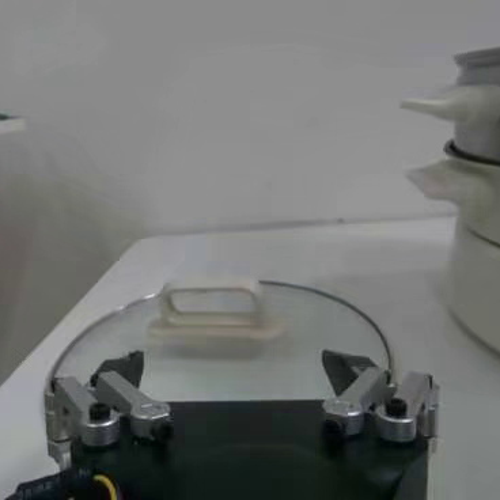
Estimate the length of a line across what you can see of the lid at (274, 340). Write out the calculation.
Real size ≈ 28.7 cm
Edge pixels: (72, 344), (383, 338)
Size in pixels = √((383 − 72)² + (344 − 338)²) = 311 px
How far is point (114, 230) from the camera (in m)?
0.756
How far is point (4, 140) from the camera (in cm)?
72.9
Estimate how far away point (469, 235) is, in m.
0.345
